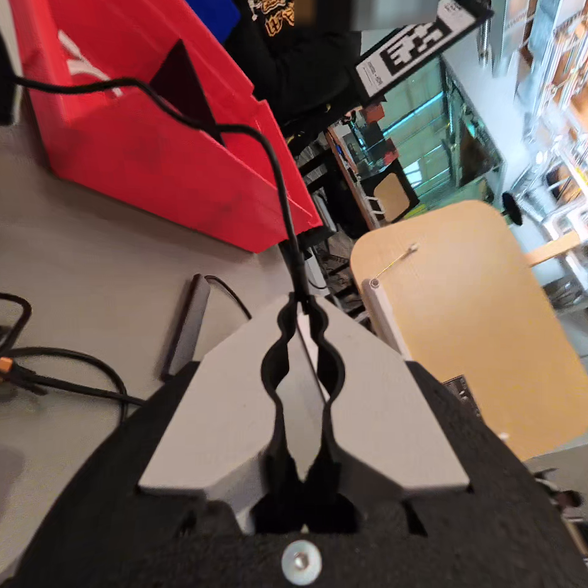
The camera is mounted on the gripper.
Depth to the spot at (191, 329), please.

28.4cm

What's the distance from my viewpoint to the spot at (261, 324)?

11.2cm

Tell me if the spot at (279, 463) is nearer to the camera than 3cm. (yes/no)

No

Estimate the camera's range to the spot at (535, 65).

398.7cm

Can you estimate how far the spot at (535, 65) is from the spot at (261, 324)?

538.2cm

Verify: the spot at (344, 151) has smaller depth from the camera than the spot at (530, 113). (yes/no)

Yes

